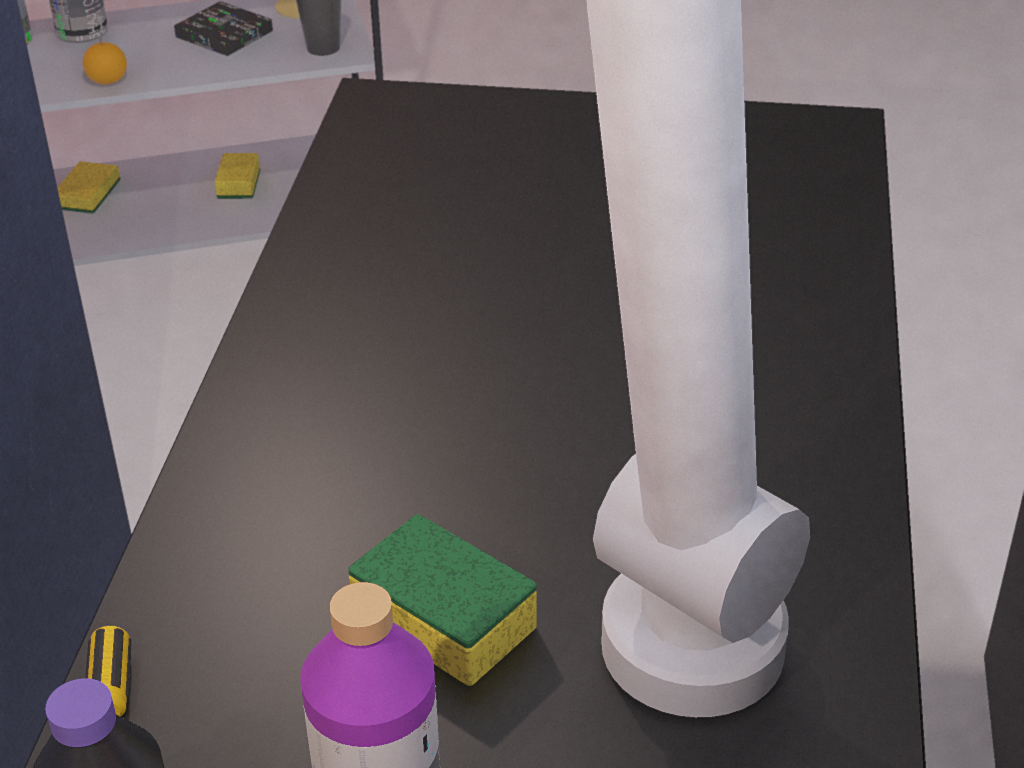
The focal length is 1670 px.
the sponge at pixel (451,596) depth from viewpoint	3.2 ft
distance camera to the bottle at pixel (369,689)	2.7 ft
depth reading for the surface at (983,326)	8.0 ft
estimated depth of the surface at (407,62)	10.2 ft
